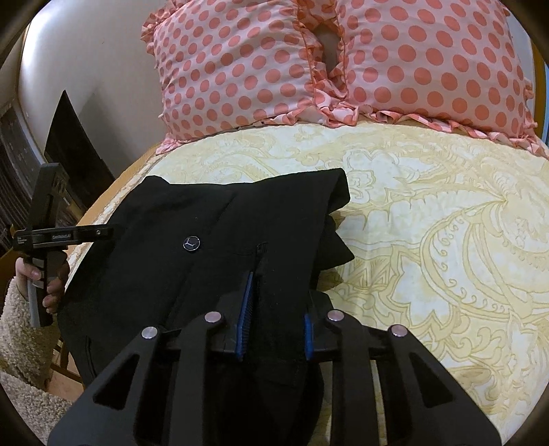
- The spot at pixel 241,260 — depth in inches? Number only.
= 5.5
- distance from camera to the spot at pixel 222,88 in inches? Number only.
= 13.8
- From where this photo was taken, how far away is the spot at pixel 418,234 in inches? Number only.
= 5.2
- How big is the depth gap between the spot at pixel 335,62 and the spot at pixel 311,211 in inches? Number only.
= 7.5
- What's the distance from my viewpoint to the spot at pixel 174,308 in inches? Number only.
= 5.0
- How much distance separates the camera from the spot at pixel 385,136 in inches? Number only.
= 9.3
